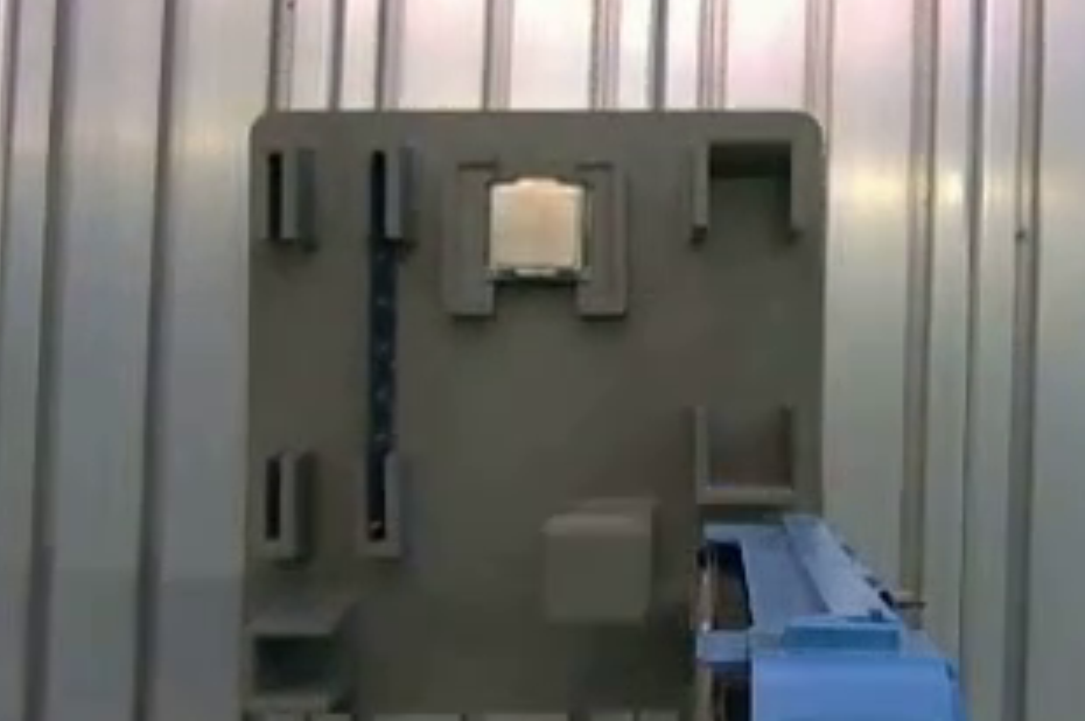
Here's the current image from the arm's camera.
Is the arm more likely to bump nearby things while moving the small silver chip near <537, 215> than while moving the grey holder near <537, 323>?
no
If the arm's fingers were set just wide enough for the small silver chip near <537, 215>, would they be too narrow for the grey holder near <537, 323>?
yes
